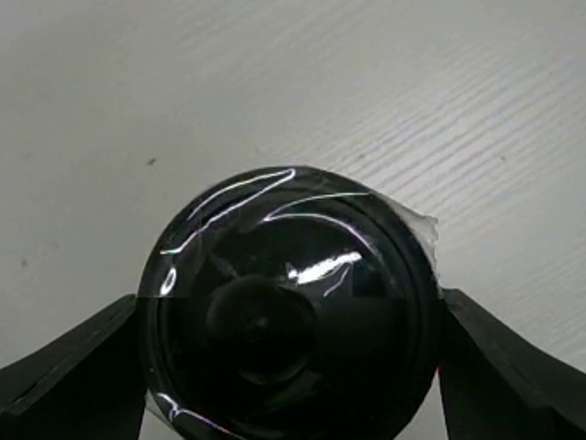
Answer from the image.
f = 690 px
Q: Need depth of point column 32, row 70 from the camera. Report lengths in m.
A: I'd say 0.268m.
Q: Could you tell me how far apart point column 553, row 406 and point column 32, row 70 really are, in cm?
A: About 24.2cm apart.
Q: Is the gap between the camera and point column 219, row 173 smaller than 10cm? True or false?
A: False.
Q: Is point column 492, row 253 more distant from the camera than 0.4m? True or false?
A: False.
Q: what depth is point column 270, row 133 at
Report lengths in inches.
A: 10.0in.
